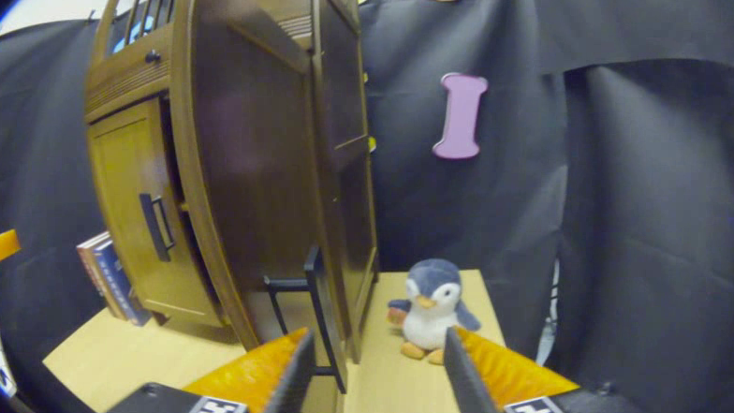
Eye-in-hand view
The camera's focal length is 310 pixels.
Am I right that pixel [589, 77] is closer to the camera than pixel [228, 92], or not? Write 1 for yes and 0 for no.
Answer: 0
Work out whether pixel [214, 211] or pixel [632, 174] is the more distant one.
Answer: pixel [632, 174]
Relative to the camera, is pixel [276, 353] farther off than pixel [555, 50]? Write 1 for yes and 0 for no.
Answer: 0
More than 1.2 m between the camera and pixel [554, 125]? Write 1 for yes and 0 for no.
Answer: 0
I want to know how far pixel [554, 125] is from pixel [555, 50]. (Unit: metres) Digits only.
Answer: 0.280
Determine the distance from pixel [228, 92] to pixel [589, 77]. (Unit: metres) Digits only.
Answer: 0.828
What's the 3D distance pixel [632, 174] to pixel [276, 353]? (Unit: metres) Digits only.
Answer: 0.751
